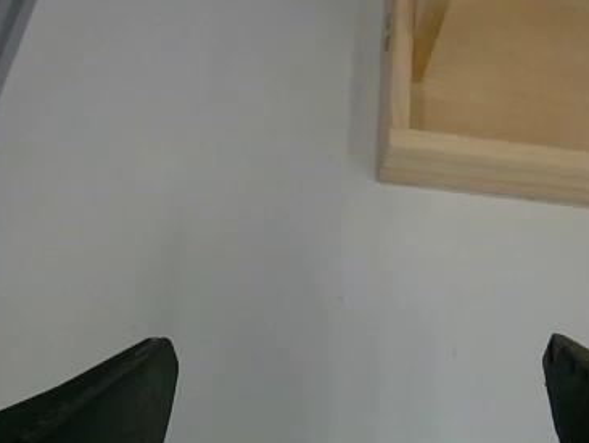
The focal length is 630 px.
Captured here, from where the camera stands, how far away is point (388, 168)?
452mm

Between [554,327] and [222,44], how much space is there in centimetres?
33.5

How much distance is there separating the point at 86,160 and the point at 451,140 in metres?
0.260

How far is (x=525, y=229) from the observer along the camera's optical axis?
458mm

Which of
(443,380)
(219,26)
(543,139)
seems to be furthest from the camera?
(219,26)

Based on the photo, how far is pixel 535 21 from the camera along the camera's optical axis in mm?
543

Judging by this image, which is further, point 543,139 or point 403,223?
point 543,139

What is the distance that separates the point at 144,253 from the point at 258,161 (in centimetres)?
10.7

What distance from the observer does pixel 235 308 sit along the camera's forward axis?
1.385 ft

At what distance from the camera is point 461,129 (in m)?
0.491

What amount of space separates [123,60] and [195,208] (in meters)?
0.142

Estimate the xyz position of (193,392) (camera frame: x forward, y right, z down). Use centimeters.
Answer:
(39.7, -6.3, 10.8)

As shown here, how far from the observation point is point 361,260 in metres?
0.442

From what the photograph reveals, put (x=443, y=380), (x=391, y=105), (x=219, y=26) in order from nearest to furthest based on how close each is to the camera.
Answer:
(x=443, y=380) → (x=391, y=105) → (x=219, y=26)

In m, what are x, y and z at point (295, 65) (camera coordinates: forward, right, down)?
(0.515, 0.002, -0.124)

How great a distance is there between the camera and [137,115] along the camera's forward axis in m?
0.488

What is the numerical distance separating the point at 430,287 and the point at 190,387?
0.175 m

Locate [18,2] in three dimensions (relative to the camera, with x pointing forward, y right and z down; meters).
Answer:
(0.543, -0.223, -0.176)

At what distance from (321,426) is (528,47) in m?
0.361

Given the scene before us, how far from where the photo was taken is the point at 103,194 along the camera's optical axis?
457 millimetres

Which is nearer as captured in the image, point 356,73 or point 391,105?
point 391,105

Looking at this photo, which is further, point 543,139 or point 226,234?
point 543,139

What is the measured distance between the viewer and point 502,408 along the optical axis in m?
0.398
